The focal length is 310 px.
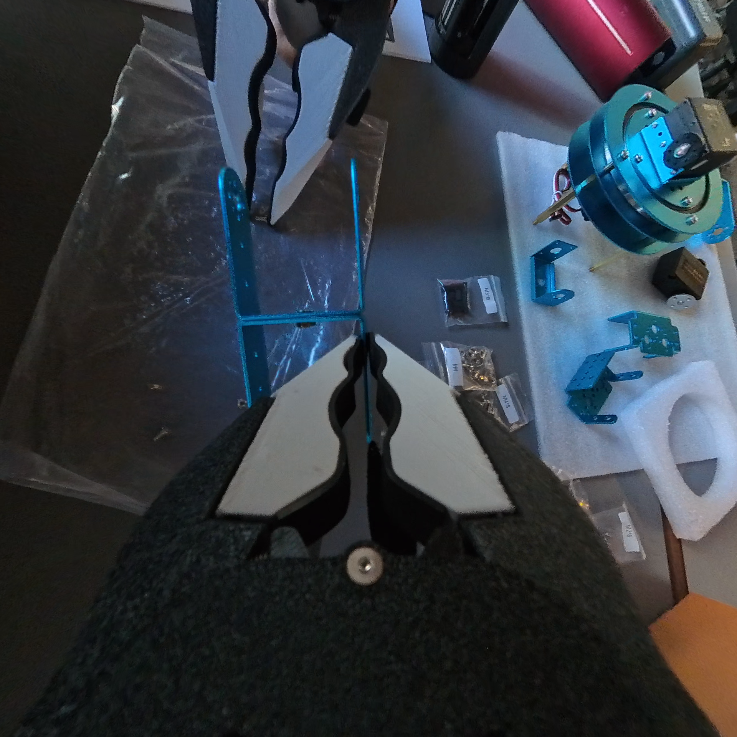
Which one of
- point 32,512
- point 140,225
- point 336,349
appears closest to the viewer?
point 336,349

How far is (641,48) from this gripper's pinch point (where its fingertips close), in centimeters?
41.1

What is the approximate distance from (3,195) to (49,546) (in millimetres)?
192

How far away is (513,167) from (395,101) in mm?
120

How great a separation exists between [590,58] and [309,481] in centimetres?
49.2

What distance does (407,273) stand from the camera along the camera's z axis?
0.783 ft

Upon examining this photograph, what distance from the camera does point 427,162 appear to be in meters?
0.26

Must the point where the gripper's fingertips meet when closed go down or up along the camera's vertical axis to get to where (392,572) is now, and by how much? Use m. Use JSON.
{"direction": "down", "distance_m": 0.049}

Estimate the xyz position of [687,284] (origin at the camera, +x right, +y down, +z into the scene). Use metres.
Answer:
(0.302, -0.079, 0.293)

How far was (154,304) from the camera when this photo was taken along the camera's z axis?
18.6cm

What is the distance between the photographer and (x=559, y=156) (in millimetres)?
303

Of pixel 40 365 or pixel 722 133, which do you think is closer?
pixel 40 365

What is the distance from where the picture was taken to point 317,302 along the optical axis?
21.5 centimetres

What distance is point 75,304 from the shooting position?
0.573ft

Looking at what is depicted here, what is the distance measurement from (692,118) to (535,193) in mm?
104

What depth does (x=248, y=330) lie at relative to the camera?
0.14 m

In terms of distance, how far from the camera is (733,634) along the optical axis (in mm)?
221

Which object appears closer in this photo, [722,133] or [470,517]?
[470,517]

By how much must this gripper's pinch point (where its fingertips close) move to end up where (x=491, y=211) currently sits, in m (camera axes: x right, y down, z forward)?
(0.109, -0.123, 0.120)

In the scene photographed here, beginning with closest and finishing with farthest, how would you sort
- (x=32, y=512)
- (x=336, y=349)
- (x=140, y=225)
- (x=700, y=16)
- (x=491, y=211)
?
(x=336, y=349) < (x=32, y=512) < (x=140, y=225) < (x=491, y=211) < (x=700, y=16)

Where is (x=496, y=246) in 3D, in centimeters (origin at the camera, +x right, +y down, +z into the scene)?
(11.0, -10.6, 26.7)

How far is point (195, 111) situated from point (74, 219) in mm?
109

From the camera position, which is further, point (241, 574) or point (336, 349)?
point (336, 349)

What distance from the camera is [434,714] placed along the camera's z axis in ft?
0.12

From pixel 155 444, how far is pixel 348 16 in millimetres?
243

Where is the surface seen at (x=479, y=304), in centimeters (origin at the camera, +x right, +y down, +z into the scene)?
(9.0, -5.2, 25.2)

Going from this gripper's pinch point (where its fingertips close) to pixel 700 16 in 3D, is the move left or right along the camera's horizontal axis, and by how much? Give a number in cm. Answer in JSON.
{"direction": "right", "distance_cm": 33.6}
